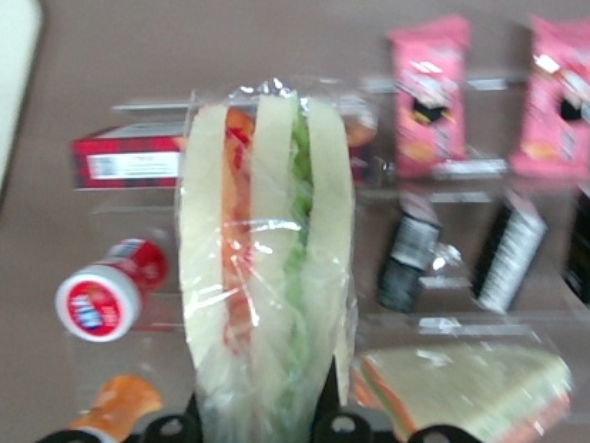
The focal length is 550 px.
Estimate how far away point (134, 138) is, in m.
0.426
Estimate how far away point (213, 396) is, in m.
0.127
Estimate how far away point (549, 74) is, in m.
0.417
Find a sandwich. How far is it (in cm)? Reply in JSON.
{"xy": [267, 193], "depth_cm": 15.3}
